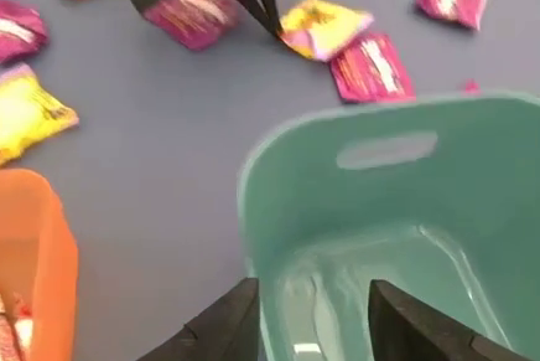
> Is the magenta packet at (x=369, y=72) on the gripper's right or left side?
right
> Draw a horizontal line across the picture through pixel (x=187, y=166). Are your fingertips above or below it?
Below.
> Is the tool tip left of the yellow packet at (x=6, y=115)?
No.
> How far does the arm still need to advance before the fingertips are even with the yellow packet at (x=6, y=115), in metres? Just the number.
0.202
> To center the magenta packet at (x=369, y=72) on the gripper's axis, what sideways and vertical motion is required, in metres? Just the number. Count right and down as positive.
[0.069, -0.056]
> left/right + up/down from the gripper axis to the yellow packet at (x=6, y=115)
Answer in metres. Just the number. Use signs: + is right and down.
[-0.211, -0.027]
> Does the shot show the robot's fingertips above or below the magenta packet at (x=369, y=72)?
Below.
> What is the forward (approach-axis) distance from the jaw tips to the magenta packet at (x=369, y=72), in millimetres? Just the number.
292
